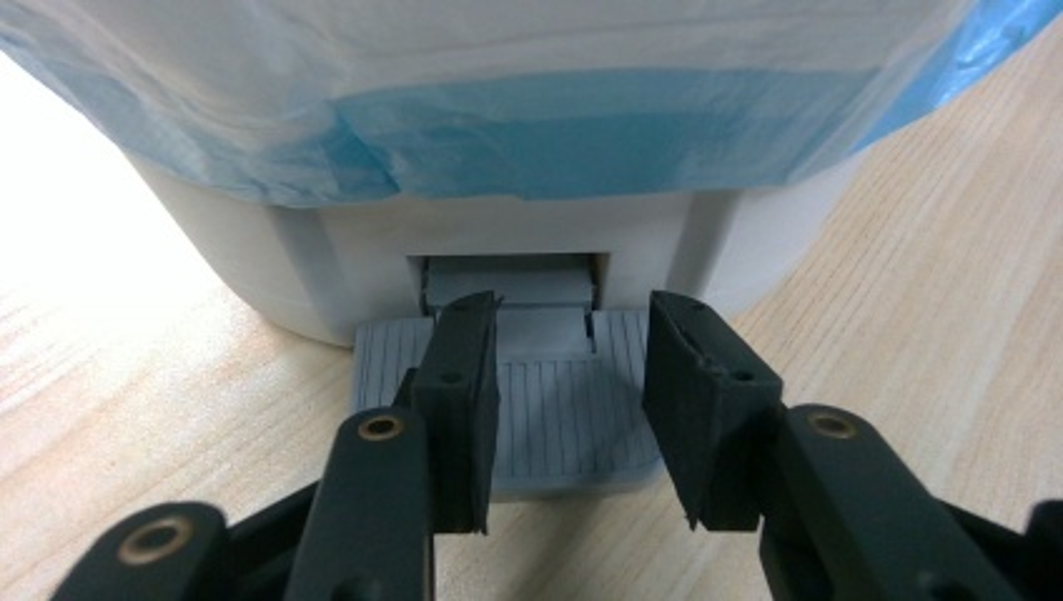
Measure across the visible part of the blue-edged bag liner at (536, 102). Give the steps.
Physical size ≈ 12.8 cm
Endpoints: (68, 102), (943, 102)
Apparent size = 943 - 68 = 875 px
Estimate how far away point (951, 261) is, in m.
0.154
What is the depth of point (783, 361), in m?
0.134
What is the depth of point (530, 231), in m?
0.097
